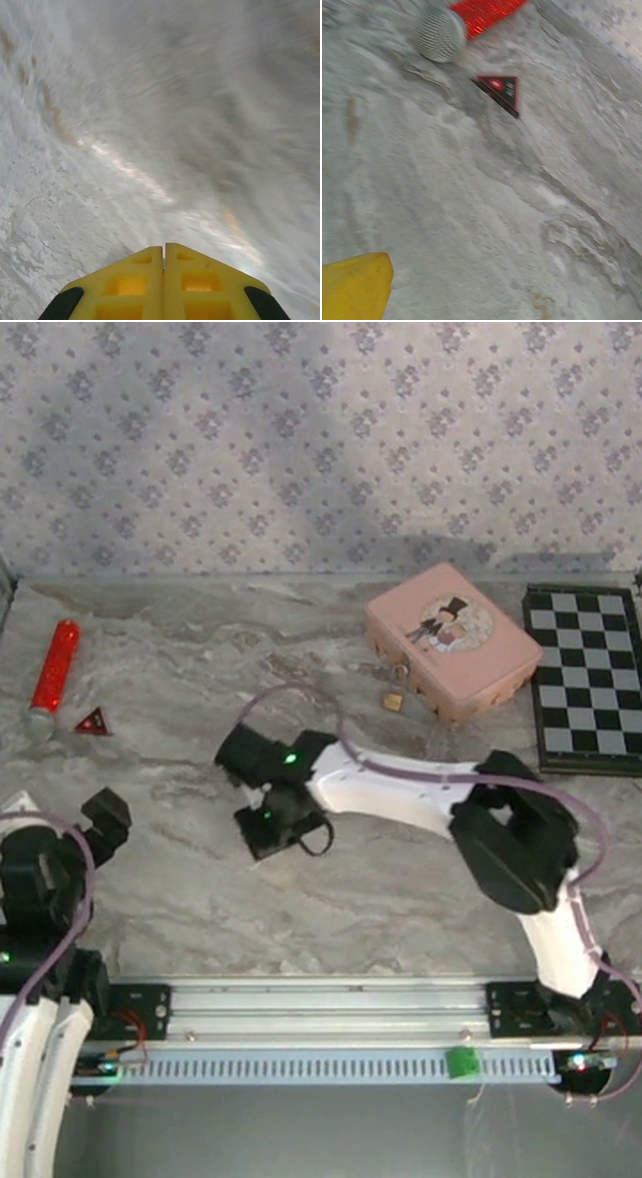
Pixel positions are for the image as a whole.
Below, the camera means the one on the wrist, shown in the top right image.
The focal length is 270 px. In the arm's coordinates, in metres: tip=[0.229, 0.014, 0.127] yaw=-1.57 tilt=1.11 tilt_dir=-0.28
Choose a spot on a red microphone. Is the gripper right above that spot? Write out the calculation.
Red microphone: at (441, 33)
Going straight down, the gripper lands at: (439, 301)
Gap right in the picture ≈ -0.048 m
Gap up in the picture ≈ 0.218 m
Picture right, in the arm's axes = (cos(yaw), sin(yaw)) = (cos(-1.57), sin(-1.57)) = (0.001, -1.000)
Picture up, in the arm's axes = (-sin(yaw), cos(yaw)) = (1.000, 0.001)
Move = gap right × picture right + gap up × picture up = -0.048 × (0.001, -1.000) + 0.218 × (1.000, 0.001) = (0.218, 0.048) m
Target = tip + move = (0.229, 0.014) + (0.218, 0.048) = (0.447, 0.062) m
Distance to move = √(0.218² + 0.048²) = 0.223 m
Lined up (within 0.02 m)? 0.223 ≥ 0.02, so no
